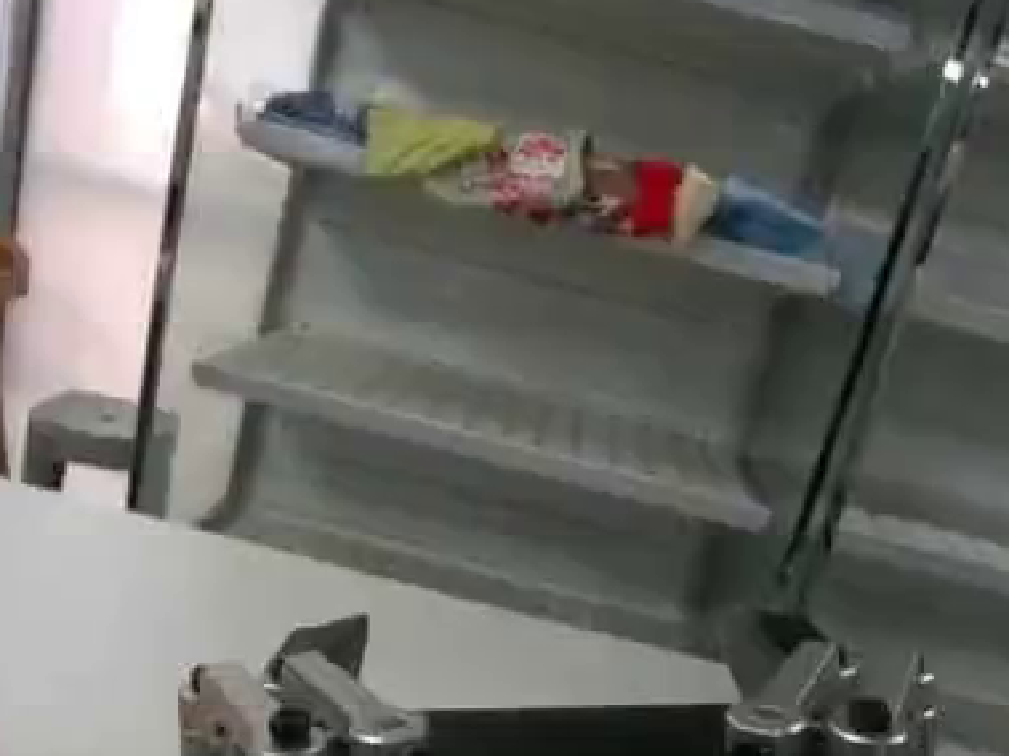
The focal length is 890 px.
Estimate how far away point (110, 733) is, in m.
0.42
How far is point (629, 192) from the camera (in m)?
1.21
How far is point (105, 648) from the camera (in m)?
0.48
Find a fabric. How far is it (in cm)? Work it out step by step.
Pixel: (416, 145)
Edge pixels: (366, 139), (499, 139)
Span in the image = 499 - 366 = 133 px
Physical span ≈ 19.0 cm
Depth = focal length * physical span / span in the image = 890 * 19.0 / 133 = 127.1 cm
